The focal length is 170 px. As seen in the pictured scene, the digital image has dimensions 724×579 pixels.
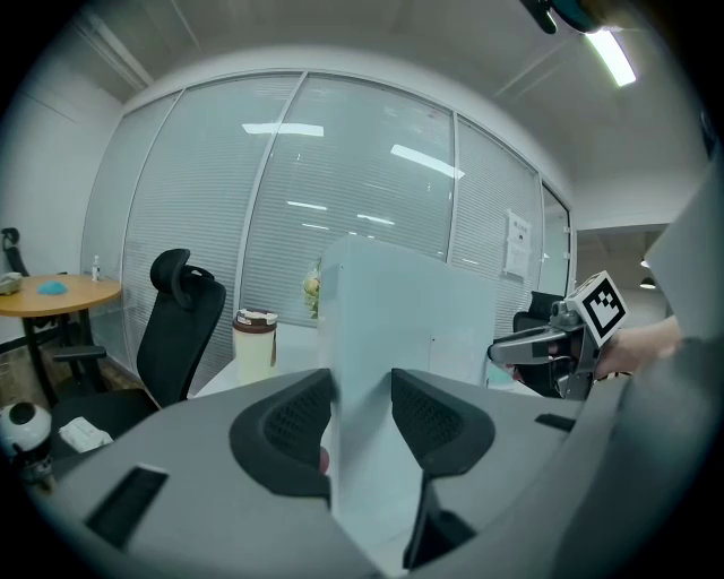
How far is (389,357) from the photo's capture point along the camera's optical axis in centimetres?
11.5

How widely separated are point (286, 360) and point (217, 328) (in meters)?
0.631

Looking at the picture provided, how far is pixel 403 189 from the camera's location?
895mm

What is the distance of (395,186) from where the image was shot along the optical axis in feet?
2.906

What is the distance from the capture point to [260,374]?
318mm

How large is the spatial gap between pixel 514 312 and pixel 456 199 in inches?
40.52

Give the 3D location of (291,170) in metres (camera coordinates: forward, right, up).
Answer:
(0.787, -0.376, 0.625)

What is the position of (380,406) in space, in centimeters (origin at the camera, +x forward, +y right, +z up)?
(10.9, 1.4, -8.8)

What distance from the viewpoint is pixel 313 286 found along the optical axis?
1.153 feet

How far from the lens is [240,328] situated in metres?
0.286

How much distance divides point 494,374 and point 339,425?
0.713m

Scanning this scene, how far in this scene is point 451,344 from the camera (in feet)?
0.460

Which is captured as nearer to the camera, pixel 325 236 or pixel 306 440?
pixel 306 440

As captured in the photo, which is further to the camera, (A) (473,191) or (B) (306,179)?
(A) (473,191)

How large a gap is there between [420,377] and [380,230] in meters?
0.879

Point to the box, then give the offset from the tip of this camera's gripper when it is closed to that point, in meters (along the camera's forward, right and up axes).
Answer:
(407, 305), offset (0.011, 0.026, 0.039)

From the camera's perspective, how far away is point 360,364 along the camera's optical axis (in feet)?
0.352

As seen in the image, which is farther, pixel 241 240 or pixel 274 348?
pixel 241 240
